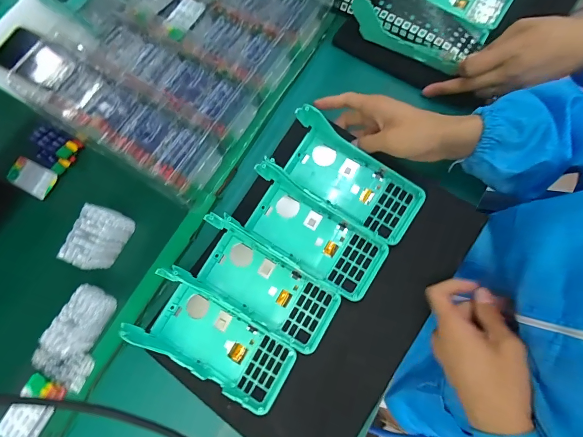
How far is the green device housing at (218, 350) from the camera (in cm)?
35.9
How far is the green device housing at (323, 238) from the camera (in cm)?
38.0
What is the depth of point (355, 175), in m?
0.344
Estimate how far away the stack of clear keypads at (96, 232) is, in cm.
38.8
